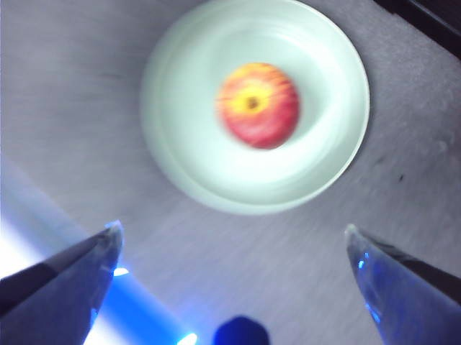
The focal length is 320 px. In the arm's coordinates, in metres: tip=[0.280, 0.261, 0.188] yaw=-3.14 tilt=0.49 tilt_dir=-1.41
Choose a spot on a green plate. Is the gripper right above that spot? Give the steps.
Green plate: at (223, 35)
Where the gripper would land: (249, 219)
Offset right in the image ~ -0.027 m
Offset up in the image ~ 0.177 m
Image right, in the arm's axes = (cos(yaw), sin(yaw)) = (cos(-3.14), sin(-3.14)) = (-1.000, -0.002)
Image up, in the arm's axes = (-sin(yaw), cos(yaw)) = (0.002, -1.000)
Move = offset right * image right + offset up * image up = -0.027 * (-1.000, -0.002) + 0.177 * (0.002, -1.000) = (0.027, -0.177) m
Goal = tip + move = (0.280, 0.261) + (0.027, -0.177) = (0.307, 0.084) m
Distance to move = sqrt(0.027**2 + (-0.177)**2) = 0.179 m
Lined up (within 0.02 m)? 0.179 >= 0.02, so no
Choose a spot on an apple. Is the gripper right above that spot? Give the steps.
Apple: at (258, 100)
Where the gripper would land: (249, 219)
Offset right in the image ~ 0.007 m
Offset up in the image ~ 0.093 m
Image right, in the arm's axes = (cos(yaw), sin(yaw)) = (cos(-3.14), sin(-3.14)) = (-1.000, -0.002)
Image up, in the arm's axes = (-sin(yaw), cos(yaw)) = (0.002, -1.000)
Move = offset right * image right + offset up * image up = 0.007 * (-1.000, -0.002) + 0.093 * (0.002, -1.000) = (-0.007, -0.093) m
Goal = tip + move = (0.280, 0.261) + (-0.007, -0.093) = (0.273, 0.168) m
Distance to move = sqrt((-0.007)**2 + (-0.093)**2) = 0.093 m
Lined up (within 0.02 m)? 0.093 >= 0.02, so no
